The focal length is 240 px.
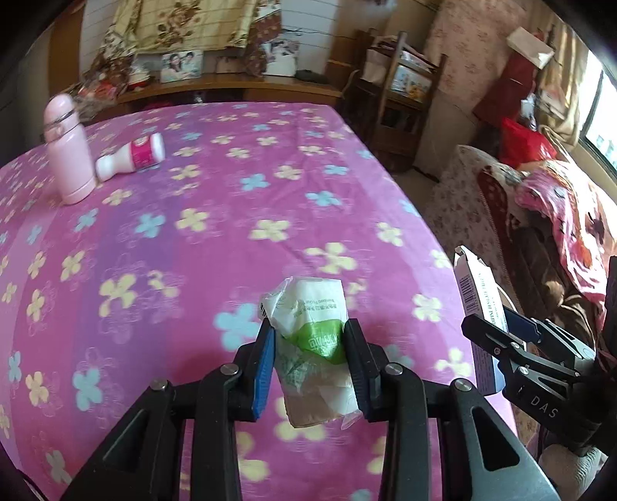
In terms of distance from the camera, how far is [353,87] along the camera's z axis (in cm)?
123.1

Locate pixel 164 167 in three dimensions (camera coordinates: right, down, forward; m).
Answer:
(-0.216, -0.147, 0.287)

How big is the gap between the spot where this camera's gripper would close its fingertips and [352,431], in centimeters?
9.5

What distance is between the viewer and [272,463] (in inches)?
4.66

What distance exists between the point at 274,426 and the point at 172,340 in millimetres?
100

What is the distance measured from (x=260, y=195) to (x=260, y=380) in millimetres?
245

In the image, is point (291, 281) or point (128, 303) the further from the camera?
point (128, 303)

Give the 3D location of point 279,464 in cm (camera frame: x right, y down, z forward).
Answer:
(-2.0, 13.7, 11.9)

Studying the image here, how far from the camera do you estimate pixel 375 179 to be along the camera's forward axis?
369mm

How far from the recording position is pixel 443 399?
2.39 inches

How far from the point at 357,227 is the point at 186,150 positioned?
302 mm

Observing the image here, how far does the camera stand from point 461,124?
3.657 ft

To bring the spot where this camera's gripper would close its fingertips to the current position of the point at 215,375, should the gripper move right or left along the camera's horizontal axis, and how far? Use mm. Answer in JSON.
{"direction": "left", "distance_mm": 31}

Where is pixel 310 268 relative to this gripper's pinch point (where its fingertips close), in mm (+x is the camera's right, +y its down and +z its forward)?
(3, -32, 96)

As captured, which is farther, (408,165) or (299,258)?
(408,165)

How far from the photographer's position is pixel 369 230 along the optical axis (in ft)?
0.921

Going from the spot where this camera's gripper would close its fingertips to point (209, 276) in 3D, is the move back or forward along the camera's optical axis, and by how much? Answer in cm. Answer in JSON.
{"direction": "forward", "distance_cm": 6.8}

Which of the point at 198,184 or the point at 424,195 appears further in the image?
the point at 424,195

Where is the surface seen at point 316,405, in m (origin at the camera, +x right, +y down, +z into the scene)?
(0.004, 0.062, 0.092)

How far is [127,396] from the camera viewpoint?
0.387ft

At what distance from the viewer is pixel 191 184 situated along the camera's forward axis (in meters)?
0.271

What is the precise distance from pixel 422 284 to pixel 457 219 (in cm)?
71.9

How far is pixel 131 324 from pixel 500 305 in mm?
311

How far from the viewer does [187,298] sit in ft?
0.594

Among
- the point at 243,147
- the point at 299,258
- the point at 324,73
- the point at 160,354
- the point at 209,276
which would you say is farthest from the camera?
the point at 324,73

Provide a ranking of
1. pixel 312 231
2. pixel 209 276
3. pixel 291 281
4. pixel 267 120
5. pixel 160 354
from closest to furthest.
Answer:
pixel 291 281 < pixel 160 354 < pixel 209 276 < pixel 312 231 < pixel 267 120

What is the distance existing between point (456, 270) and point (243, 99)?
1.372 metres
